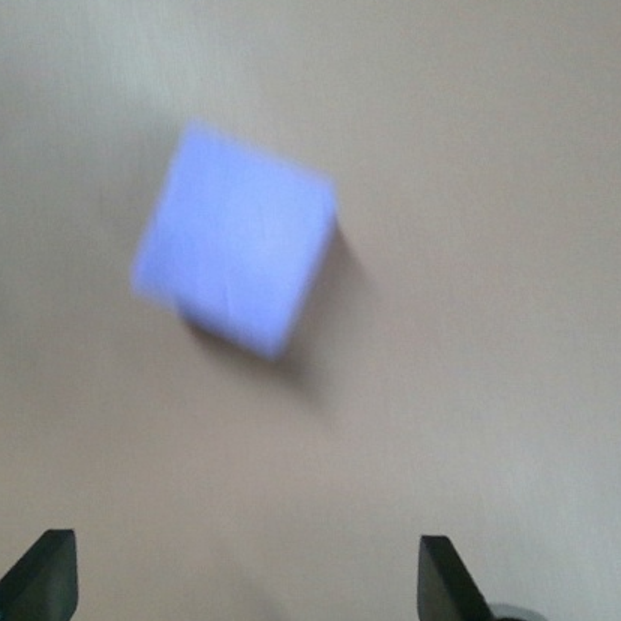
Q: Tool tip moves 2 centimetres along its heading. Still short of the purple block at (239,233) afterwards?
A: yes
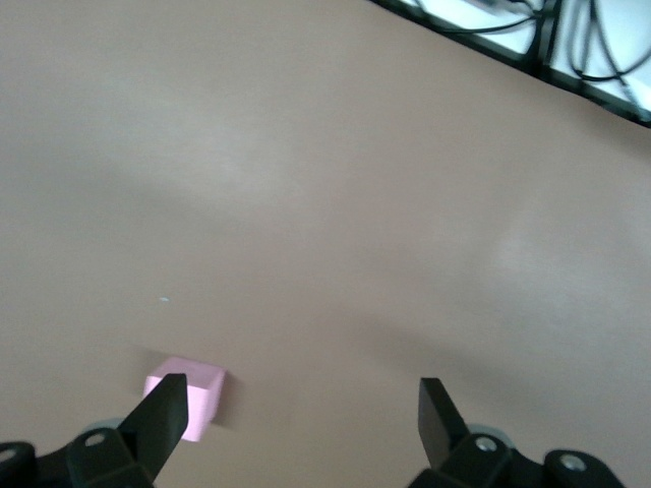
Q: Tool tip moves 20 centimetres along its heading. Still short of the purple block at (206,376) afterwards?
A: yes
